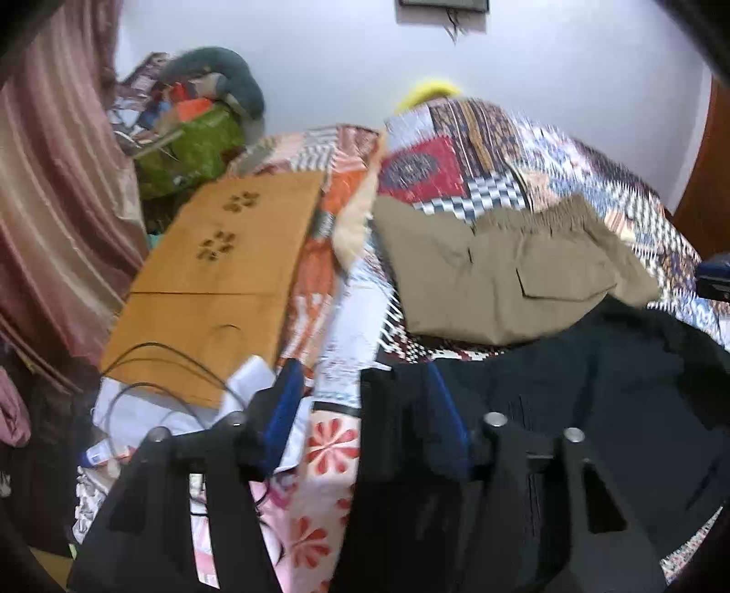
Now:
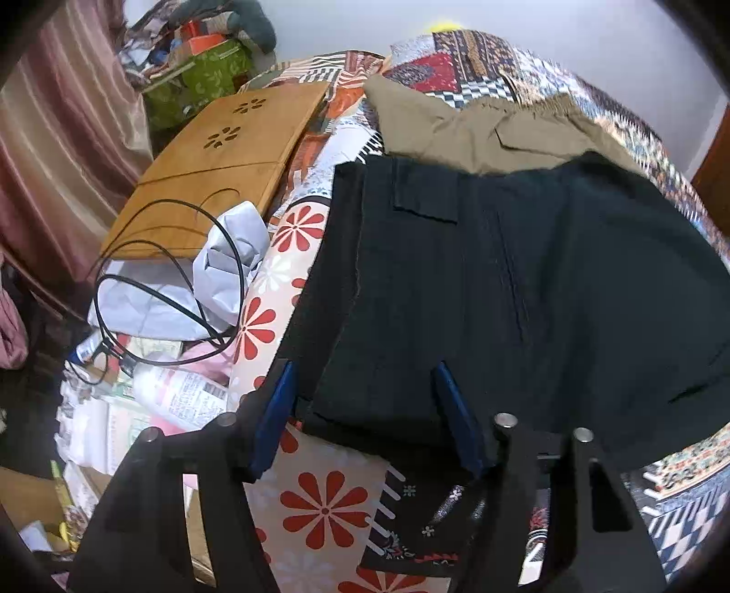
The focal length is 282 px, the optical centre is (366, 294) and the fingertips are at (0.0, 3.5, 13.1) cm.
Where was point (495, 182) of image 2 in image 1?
[520, 361]
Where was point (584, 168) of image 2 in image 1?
[605, 317]
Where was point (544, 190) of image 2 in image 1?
[568, 358]
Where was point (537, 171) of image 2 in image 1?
[561, 337]
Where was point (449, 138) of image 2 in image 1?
[470, 289]
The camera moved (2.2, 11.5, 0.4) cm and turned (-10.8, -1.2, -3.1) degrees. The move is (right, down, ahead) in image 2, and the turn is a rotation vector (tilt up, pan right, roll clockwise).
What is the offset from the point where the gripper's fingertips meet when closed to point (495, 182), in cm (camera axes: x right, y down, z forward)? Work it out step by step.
Match in image 1: (520, 361)
Lens distortion: too large to triangulate
Depth by eye ≈ 18.6 cm
Right of the camera ≈ 9.8 cm
Down from the camera ≈ -8.6 cm
Offset = (right, down, depth) - fingertips = (9.8, -8.6, 18.6) - (0.0, 3.5, 13.1) = (9.8, -12.1, 5.5) cm
Is that point where the fingertips would close? no
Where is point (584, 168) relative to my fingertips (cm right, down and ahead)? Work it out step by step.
Match in image 1: (605, 317)
Lens distortion: too large to triangulate
Depth by eye ≈ 17.6 cm
Right of the camera ≈ 19.7 cm
Down from the camera ≈ -11.4 cm
Offset = (right, down, depth) - fingertips = (19.7, -11.4, 17.6) - (0.0, 3.5, 13.1) = (19.7, -14.9, 4.5) cm
Is that point where the fingertips would close? no
